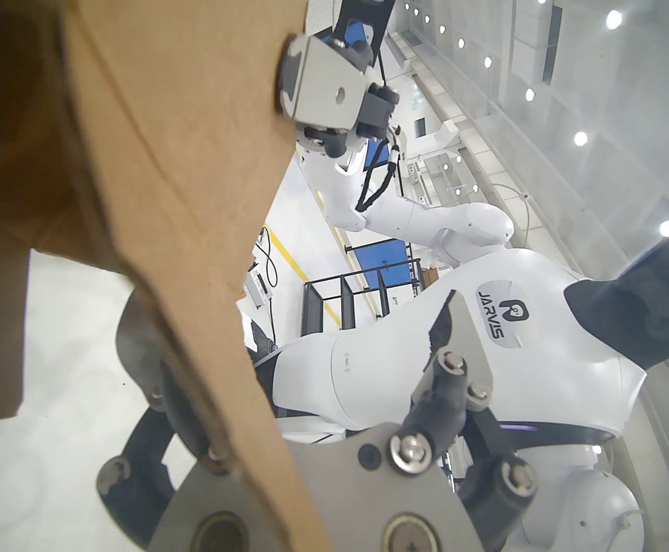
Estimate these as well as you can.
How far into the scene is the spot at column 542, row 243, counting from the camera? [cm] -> 402.1 cm
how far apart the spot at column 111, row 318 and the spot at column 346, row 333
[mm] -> 429 mm
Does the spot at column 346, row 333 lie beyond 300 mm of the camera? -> Yes
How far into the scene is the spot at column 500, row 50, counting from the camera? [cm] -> 386.5 cm
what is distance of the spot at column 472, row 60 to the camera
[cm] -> 454.7 cm
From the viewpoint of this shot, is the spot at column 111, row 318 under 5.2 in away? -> No
